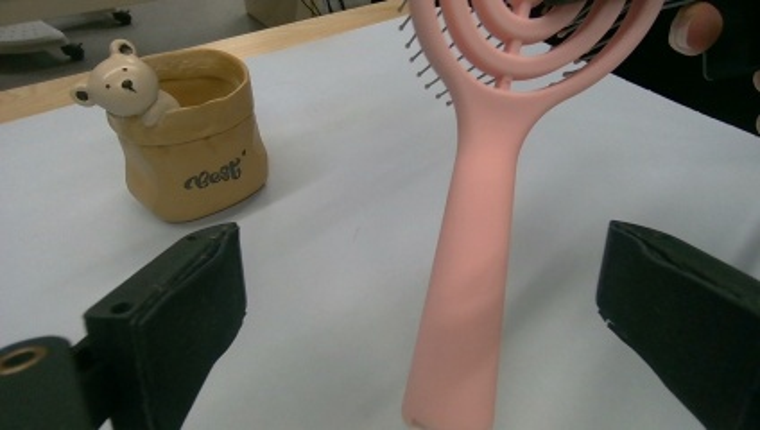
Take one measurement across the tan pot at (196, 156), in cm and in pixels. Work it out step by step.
Real size ≈ 9.9 cm
Edge pixels: (168, 53), (205, 214)
Size in the image = sqrt((205 - 168)^2 + (214 - 53)^2) = 165 px
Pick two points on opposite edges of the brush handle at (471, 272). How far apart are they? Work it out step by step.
Real size ≈ 2.2 cm
Edge pixels: (434, 268), (505, 277)
Size in the image = sqrt((505 - 434)^2 + (277 - 268)^2) = 72 px
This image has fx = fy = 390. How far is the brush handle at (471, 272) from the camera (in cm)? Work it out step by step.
Distance from the camera = focal length * real size / size in the image = 390 * 2.2 / 72 = 11.9 cm
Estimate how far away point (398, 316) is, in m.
0.210
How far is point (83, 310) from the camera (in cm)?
20.0
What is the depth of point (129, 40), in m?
1.627
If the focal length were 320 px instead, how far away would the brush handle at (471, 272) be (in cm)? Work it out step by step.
Distance from the camera = focal length * real size / size in the image = 320 * 2.2 / 72 = 9.8 cm
